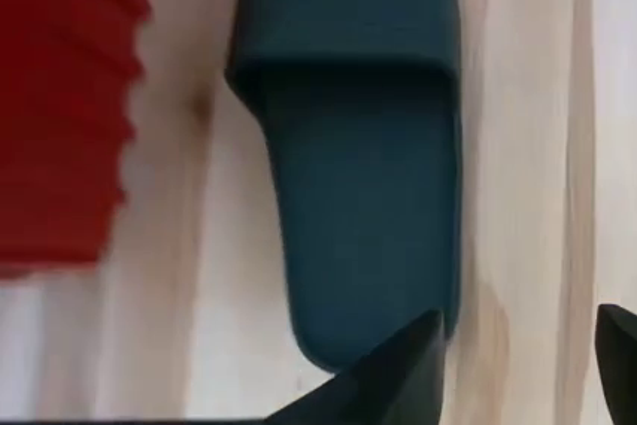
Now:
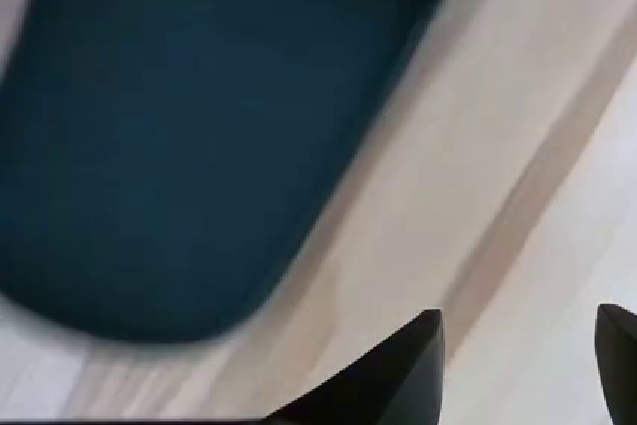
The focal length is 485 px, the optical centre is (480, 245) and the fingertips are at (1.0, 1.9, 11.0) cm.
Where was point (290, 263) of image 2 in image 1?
[459, 286]
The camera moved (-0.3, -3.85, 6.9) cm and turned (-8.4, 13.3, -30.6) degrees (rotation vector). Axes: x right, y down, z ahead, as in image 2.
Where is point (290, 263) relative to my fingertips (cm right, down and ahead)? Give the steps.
Same point in image 1: (459, 286)
Lens distortion: small
Corrected for the turn = (459, 286) rotated by (8.4, -13.3, 30.6) degrees = (348, 171)
Parallax in y = 171 − 263 = -92 px
Pixels from centre = 171 − 245 = -74 px
Depth = (focal length × move down − pixels from centre × move ahead) / parallax = (485 × (-3.85) − (-74) × 6.9) / (-92) = (-1867.25 − (-510.6)) / (-92) = -1356.65 / (-92) = 14.7 cm
Right of the camera = (x − centre x) × depth / focal length = (290 − 480) × 14.7 / 485 = -5.8 cm
Down from the camera = (y − centre y) × depth / focal length = (263 − 245) × 14.7 / 485 = 0.5 cm
From the fingertips = (right, down, depth) − fingertips = (-5.8, 0.5, 14.7) − (1.0, 1.9, 11.0) = (-6.8, -1.4, 3.7) cm
Between the fingers? no
